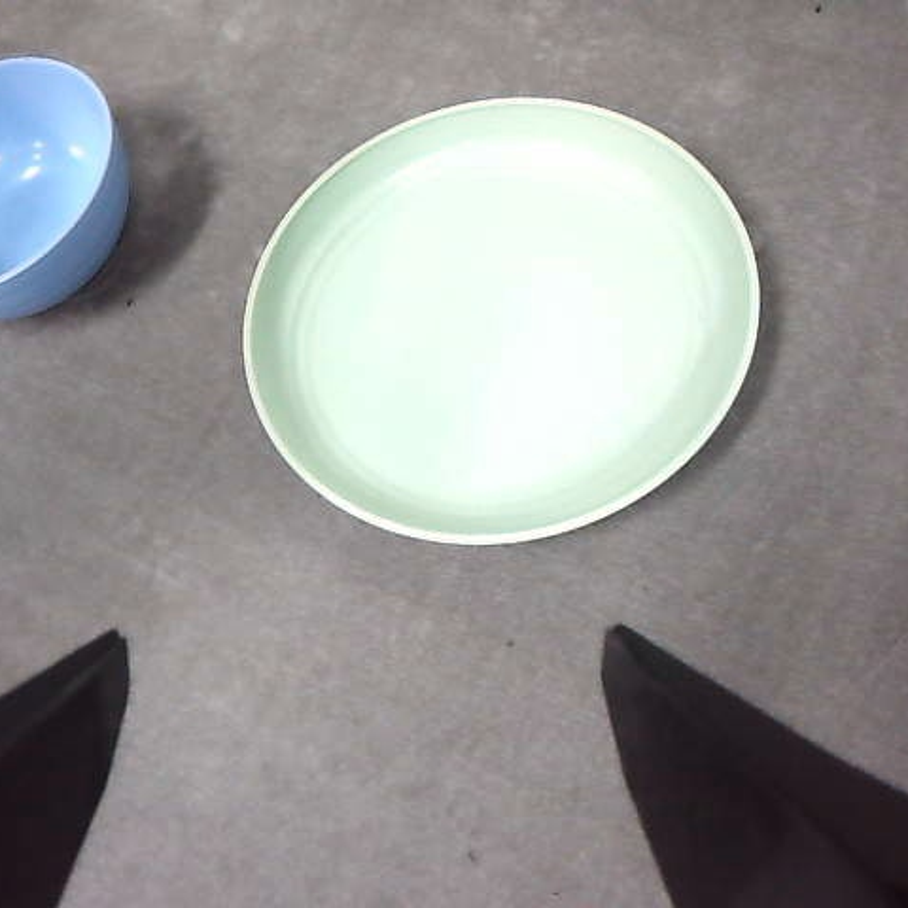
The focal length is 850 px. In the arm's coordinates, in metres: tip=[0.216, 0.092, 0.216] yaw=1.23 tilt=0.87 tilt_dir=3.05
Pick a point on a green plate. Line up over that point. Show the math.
Green plate: at (504, 307)
Spot straight below the gripper: (520, 789)
Gap right in the image ≈ 0.008 m
Gap up in the image ≈ 0.186 m
Image right, in the arm's axes = (cos(yaw), sin(yaw)) = (cos(1.23), sin(1.23)) = (0.334, 0.942)
Image up, in the arm's axes = (-sin(yaw), cos(yaw)) = (-0.942, 0.334)
Move = gap right · image right + gap up · image up = 0.008 · (0.334, 0.942) + 0.186 · (-0.942, 0.334) = (-0.173, 0.070) m
New position = tip + move = (0.216, 0.092) + (-0.173, 0.070) = (0.043, 0.162) m
Distance to move = √((-0.173)² + 0.070²) = 0.187 m
Already lined up (within 0.02 m)? 0.187 ≥ 0.02, so no
